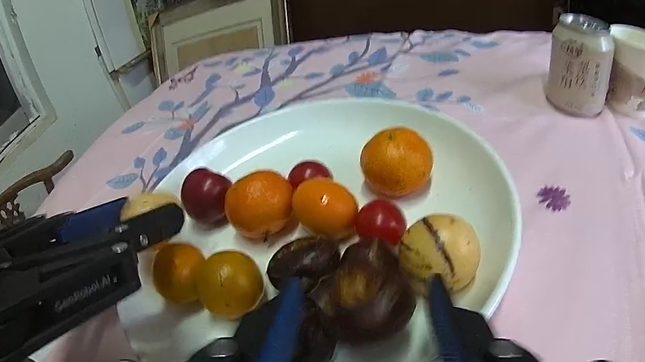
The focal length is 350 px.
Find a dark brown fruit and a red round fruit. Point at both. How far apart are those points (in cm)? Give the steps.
Dark brown fruit: pixel (307, 259), depth ≈ 17.1 cm
Red round fruit: pixel (204, 188), depth ≈ 22.2 cm
Gap across the image ≈ 9.0 cm
Depth gap = 22.2 - 17.1 = 5.1 cm
Straight-line distance = √(gap across the image² + depth gap²) = √(9.0² + 5.1²) = 10.3 cm
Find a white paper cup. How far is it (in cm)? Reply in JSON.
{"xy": [640, 53], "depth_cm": 23.0}
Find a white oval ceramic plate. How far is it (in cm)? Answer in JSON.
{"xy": [470, 185], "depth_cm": 21.5}
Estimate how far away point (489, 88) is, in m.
0.343
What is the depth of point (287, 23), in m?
1.008
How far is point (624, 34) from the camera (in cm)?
24.9
